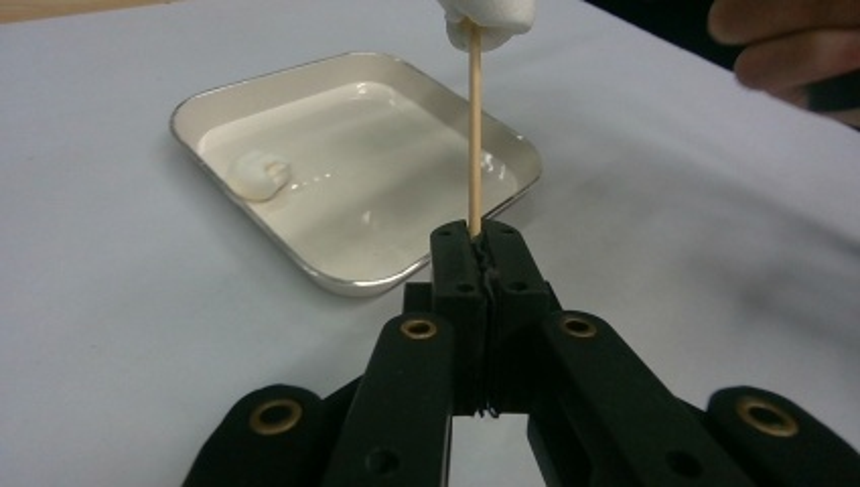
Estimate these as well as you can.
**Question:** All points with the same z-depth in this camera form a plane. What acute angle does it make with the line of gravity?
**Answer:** approximately 48 deg

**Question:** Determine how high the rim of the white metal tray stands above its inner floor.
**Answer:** approximately 1.6cm

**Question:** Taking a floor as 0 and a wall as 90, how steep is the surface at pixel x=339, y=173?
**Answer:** approximately 1 deg

